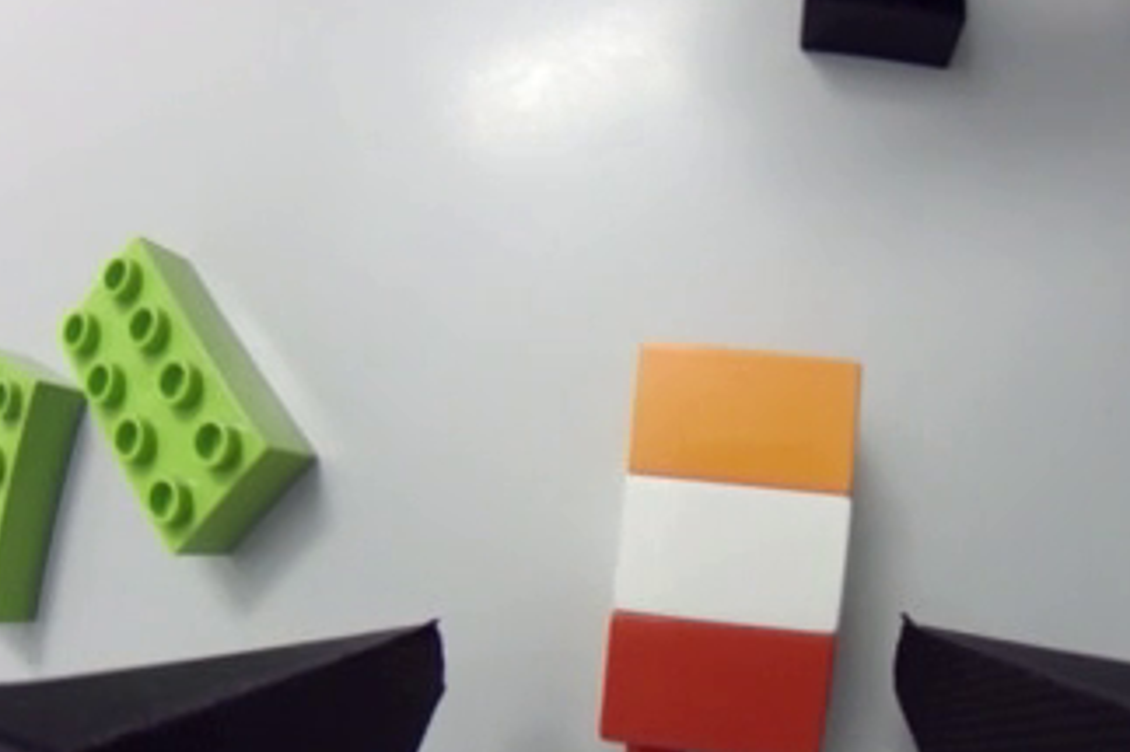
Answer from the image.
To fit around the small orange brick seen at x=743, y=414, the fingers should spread 2 cm.
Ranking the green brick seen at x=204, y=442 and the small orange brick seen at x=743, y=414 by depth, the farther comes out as the green brick.
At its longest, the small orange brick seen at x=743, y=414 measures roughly 3 cm.
